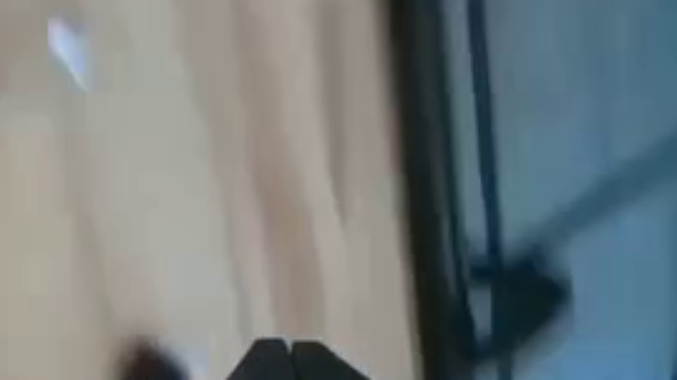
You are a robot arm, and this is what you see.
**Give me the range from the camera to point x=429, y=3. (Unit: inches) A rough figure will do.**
16 inches.

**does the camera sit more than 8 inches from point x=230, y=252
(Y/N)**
Y.

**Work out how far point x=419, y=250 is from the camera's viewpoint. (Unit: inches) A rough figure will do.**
The depth is 17 inches.

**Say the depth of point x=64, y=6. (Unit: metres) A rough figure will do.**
I'd estimate 0.26 metres.

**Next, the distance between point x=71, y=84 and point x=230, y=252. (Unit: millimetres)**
Roughly 98 millimetres in a straight line.

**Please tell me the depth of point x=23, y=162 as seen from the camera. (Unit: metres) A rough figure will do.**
It's roughly 0.26 metres from the lens.

